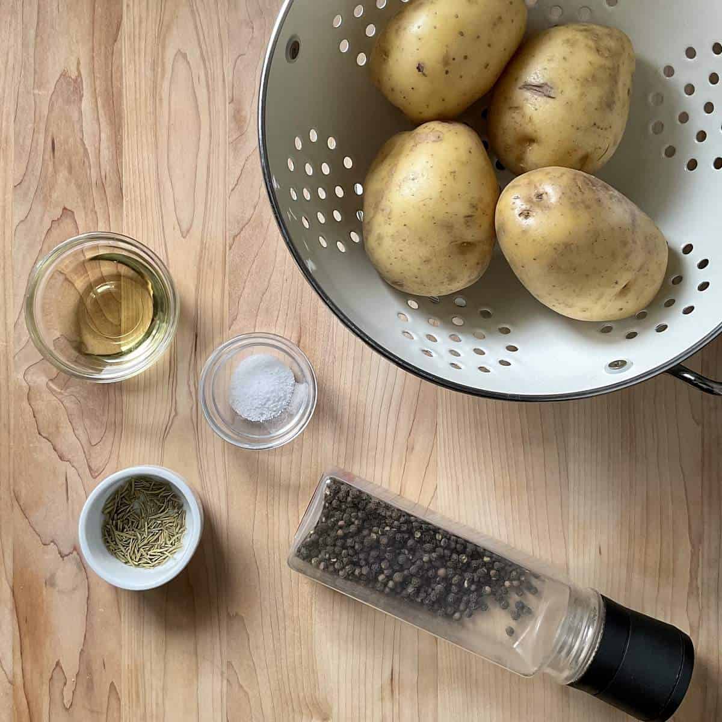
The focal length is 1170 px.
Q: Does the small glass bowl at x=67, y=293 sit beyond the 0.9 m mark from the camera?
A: no
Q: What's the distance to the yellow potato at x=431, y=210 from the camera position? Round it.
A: about 0.51 m
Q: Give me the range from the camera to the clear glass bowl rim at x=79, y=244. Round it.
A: about 0.59 m
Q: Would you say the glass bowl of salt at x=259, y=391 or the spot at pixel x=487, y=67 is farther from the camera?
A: the glass bowl of salt at x=259, y=391
